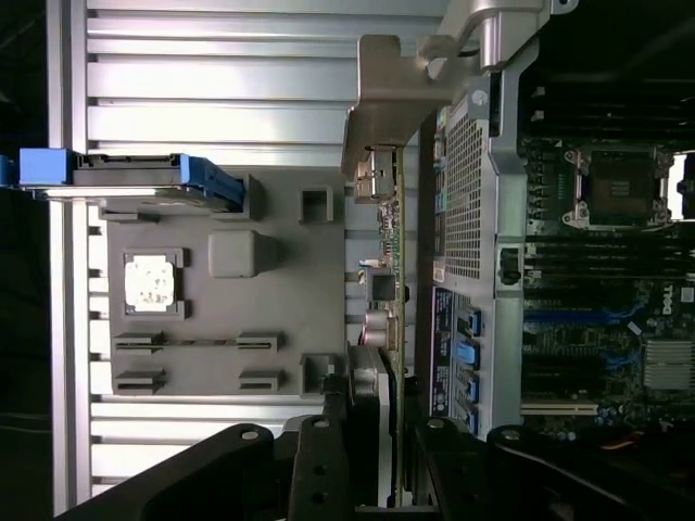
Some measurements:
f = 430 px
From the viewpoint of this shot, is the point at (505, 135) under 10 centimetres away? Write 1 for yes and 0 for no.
0
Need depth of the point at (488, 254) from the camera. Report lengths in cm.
About 24.5 centimetres.
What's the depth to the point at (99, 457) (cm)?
About 40.9 centimetres from the camera.
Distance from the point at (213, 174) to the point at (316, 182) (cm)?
It's about 13.6 centimetres.
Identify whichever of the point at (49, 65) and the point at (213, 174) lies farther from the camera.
The point at (49, 65) is the more distant one.
